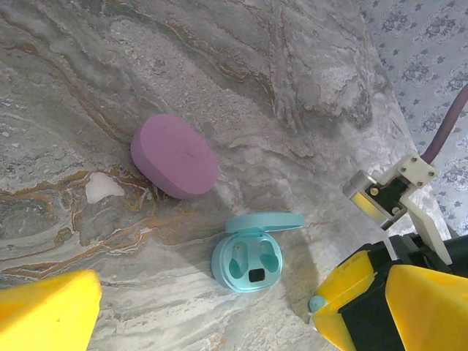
the on-screen vertical direction for getting the teal case near [248, 259] to the pink case near [174, 155] is up
In this photo, the way the pink case near [174, 155] must go, left or right, to reach the teal case near [248, 259] is right.
